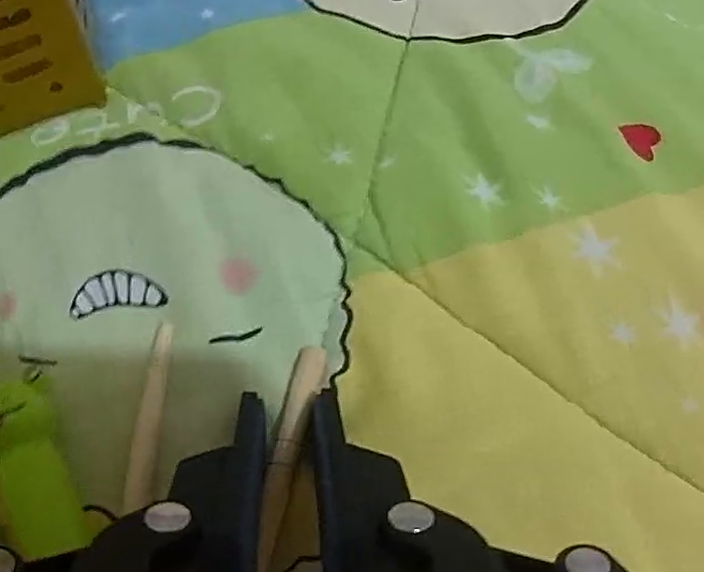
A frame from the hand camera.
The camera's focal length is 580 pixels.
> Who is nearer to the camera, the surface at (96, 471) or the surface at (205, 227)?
The nearer one is the surface at (96, 471).
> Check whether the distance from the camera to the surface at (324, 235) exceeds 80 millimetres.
Yes
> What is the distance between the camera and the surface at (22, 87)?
166 millimetres or so.
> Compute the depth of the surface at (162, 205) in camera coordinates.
Depth: 154 millimetres.
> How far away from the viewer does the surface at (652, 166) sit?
Estimated at 157 millimetres.
